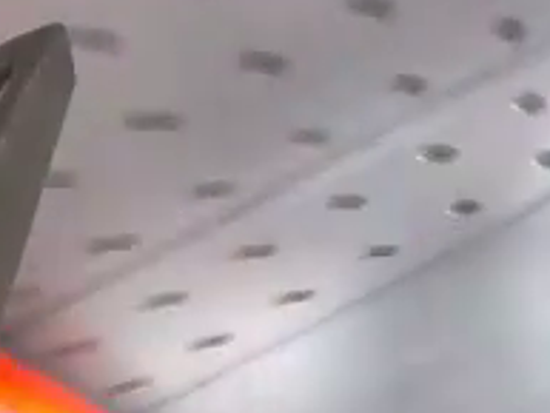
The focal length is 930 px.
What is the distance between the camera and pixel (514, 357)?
About 223 mm from the camera.
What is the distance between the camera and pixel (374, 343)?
About 238 mm from the camera.
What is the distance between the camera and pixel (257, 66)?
About 177 mm from the camera.
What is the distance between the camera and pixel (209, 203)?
About 202 mm from the camera.
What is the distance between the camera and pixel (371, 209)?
About 219 mm from the camera.
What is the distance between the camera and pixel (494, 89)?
About 201 mm from the camera.
